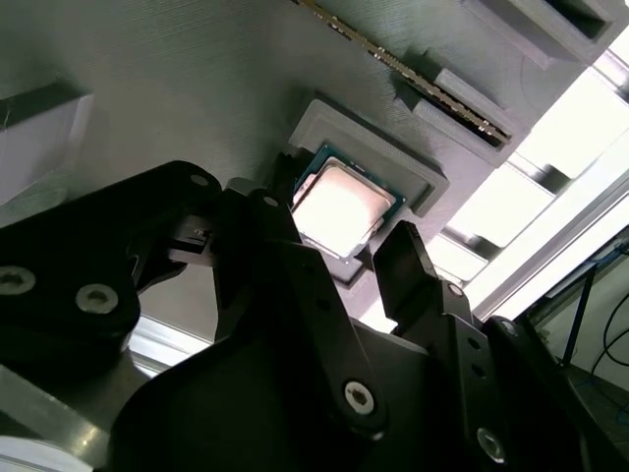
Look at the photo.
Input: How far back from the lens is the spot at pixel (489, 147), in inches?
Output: Looks like 4.7 in.
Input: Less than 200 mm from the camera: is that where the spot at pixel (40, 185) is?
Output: Yep
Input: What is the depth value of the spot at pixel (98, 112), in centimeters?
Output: About 14.0 cm.
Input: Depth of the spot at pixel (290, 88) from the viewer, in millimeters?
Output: The camera is 134 mm from the spot at pixel (290, 88).
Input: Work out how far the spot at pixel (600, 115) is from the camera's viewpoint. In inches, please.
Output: 5.7 in or so.
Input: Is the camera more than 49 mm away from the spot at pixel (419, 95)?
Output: Yep
